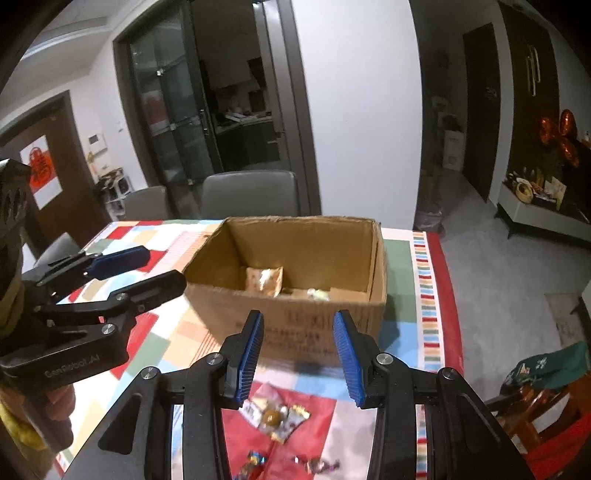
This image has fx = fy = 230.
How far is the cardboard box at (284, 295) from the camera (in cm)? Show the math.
Actual size ≈ 20.5 cm
Opposite edges: (282, 360), (287, 217)
Size in the image = √((287 - 282)² + (360 - 217)²) = 143 px
Distance = focal length · actual size / size in the image = 230 · 20.5 / 143 = 33.0 cm
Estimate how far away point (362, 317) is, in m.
0.198
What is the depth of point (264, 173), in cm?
65.6
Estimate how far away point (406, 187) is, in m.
1.176
